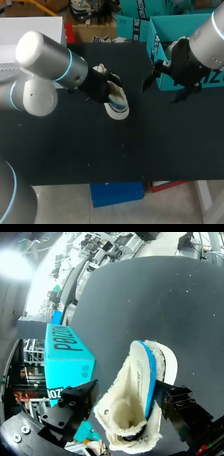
What distance is the surface at (164, 306) from the camera at? Measure in centimetres. Format: JSON
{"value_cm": 15.5}
Let me know the depth of the surface at (87, 370). Measure in centimetres. Format: JSON
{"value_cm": 30.5}
Of the two, the surface at (104, 365) and the surface at (63, 277), which one is farther back? Format: JSON
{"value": "surface at (63, 277)"}
What is the distance between the camera and the surface at (198, 403)? Measure in centimetres. Format: JSON
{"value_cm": 8.9}
How far is the surface at (201, 339) from where the picture was taken? Measure in centimetres. Format: JSON
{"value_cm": 10.3}
